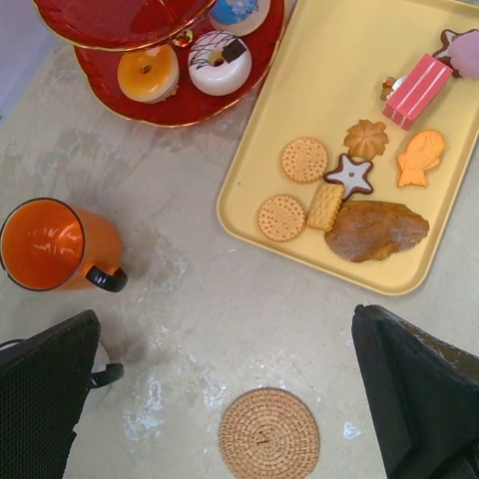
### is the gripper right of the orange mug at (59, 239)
yes

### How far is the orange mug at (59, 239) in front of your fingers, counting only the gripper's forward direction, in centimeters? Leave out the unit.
22.7

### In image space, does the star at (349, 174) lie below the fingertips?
no

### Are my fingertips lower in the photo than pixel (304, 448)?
no

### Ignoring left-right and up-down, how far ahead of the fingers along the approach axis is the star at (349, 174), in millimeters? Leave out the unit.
263

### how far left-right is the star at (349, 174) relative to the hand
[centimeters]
right 10.4

